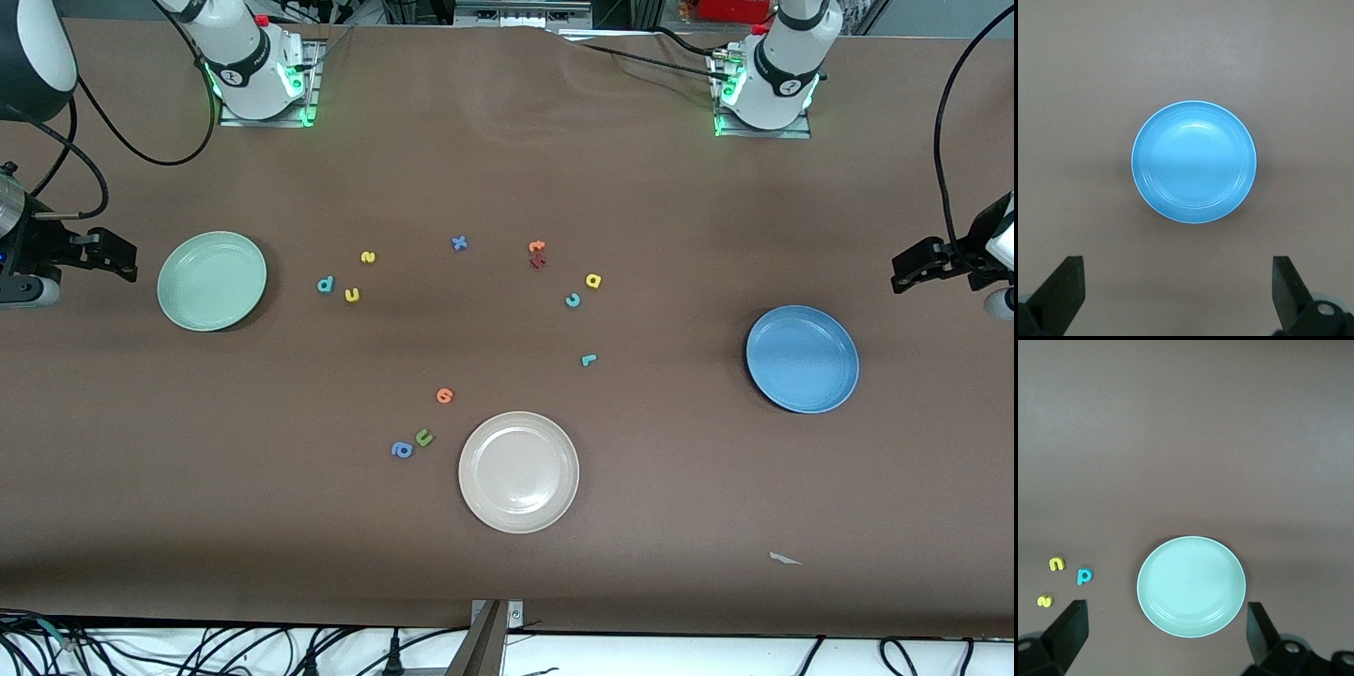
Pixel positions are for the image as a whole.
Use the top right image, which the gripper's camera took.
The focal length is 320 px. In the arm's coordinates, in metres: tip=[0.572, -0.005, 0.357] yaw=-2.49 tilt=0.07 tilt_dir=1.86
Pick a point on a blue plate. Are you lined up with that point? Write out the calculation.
Blue plate: pixel (1194, 161)
Where the gripper would land: (1198, 147)
Error right in the image: about -0.006 m
Error up in the image: about -0.024 m
Image right, in the arm's axes = (cos(yaw), sin(yaw)) = (cos(-2.49), sin(-2.49)) = (-0.795, -0.606)
Image up, in the arm's axes = (-sin(yaw), cos(yaw)) = (0.606, -0.795)
Move = error right * image right + error up * image up = -0.006 * (-0.795, -0.606) + (-0.024) * (0.606, -0.795) = (-0.010, 0.023) m
Target = tip + move = (0.572, -0.005) + (-0.010, 0.023) = (0.562, 0.018) m
Length of the move = sqrt((-0.010)^2 + 0.023^2) = 0.025 m
Lined up (within 0.02 m)? 0.025 >= 0.02, so no
